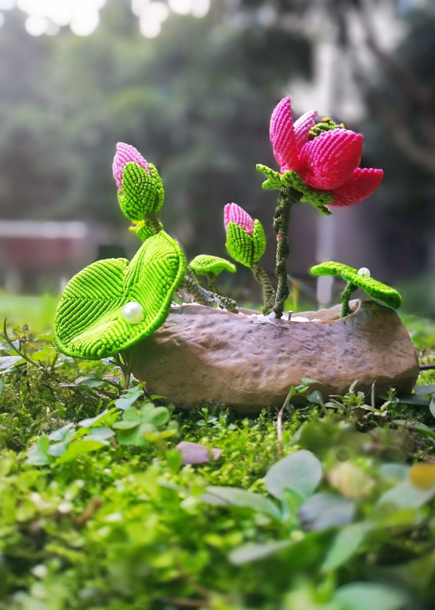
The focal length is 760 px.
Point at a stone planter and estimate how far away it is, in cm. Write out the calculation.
Position in the image: (273, 355)
Endpoints: (135, 363), (415, 351)
Size in the image = sqrt((415 - 135)**2 + (363 - 351)**2) = 280 px
True size ~ 14.4 cm
Depth = focal length * true size / size in the image = 760 * 14.4 / 280 = 39.1 cm
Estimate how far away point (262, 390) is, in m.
0.375
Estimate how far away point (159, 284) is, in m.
0.367
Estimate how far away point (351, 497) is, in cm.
27.1
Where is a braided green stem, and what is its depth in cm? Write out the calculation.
Position in the image: (283, 245)
Endpoints: (278, 317), (286, 187)
Size in the image = sqrt((286 - 278)**2 + (317 - 187)**2) = 130 px
True size ~ 6.8 cm
Depth = focal length * true size / size in the image = 760 * 6.8 / 130 = 39.8 cm
